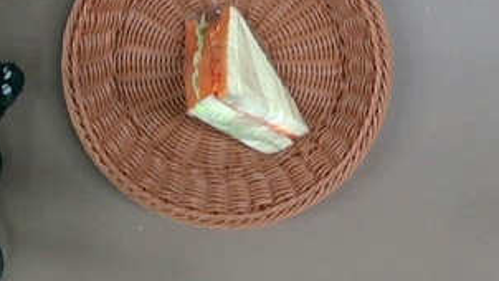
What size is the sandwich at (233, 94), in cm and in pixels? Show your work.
Real span ≈ 14.7 cm
Opposite edges: (189, 20), (269, 153)
Apparent span = sqrt((269 - 189)^2 + (153 - 20)^2) = 155 px
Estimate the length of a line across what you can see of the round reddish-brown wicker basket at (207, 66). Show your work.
Real span ≈ 29.7 cm
Opposite edges: (61, 66), (390, 66)
Apparent span = 390 - 61 = 329 px
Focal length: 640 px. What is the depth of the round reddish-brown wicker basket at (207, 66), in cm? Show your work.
Distance = focal length * real span / apparent span = 640 * 29.7 / 329 = 57.8 cm
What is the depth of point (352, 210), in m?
0.651
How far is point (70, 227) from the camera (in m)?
0.645
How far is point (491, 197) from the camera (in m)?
0.653
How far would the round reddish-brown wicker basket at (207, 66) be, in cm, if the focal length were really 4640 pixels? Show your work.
Distance = focal length * real span / apparent span = 4640 * 29.7 / 329 = 418.9 cm
